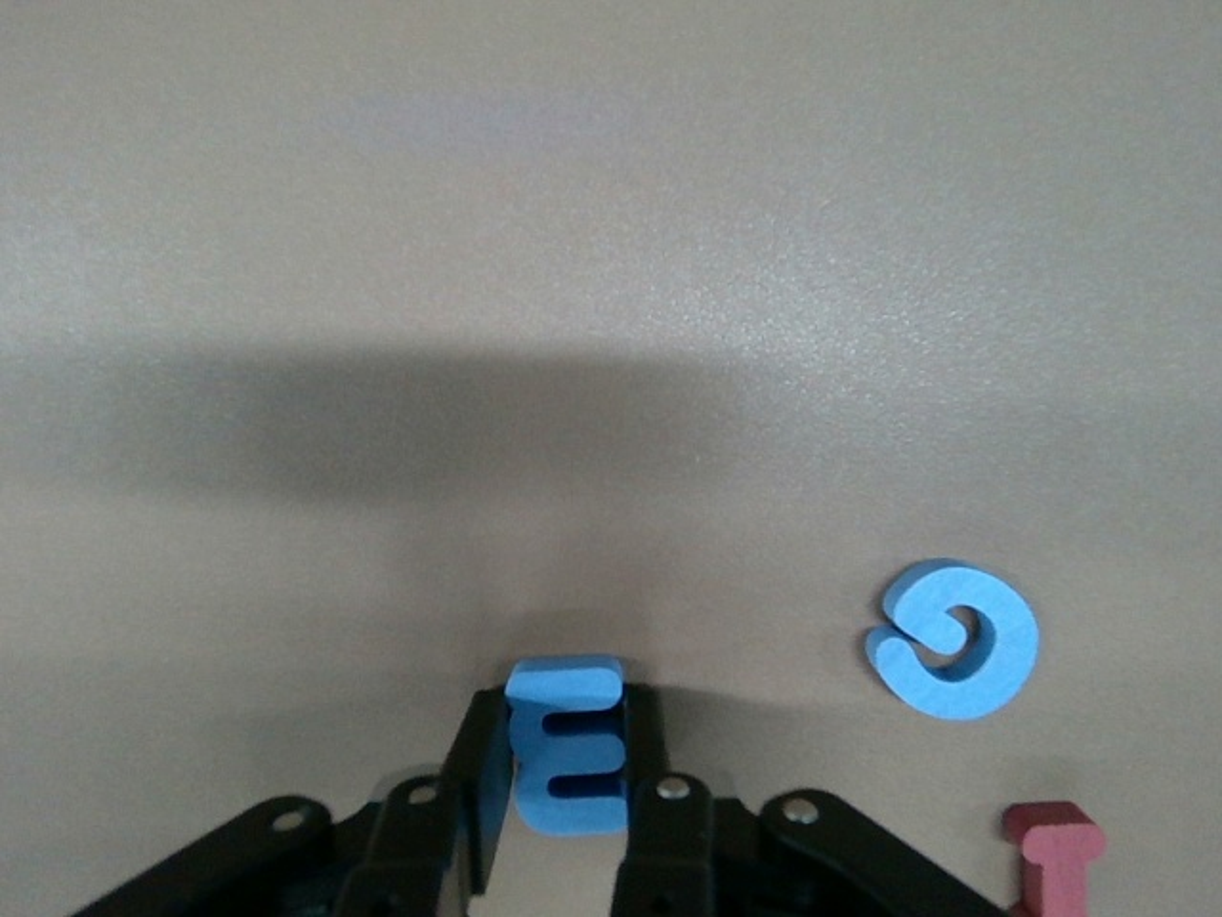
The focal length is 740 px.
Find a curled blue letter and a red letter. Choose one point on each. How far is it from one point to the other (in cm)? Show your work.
Curled blue letter: at (951, 640), depth ≈ 14.8 cm
Red letter: at (1054, 839), depth ≈ 15.2 cm
Offset across the image ≈ 4.8 cm
Depth offset = 15.2 − 14.8 = 0.4 cm
Distance = √(offset across the image² + depth offset²) = √(4.8² + 0.4²) = 4.8 cm
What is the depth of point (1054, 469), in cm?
15.1
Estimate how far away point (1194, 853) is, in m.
0.159
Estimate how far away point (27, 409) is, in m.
0.152
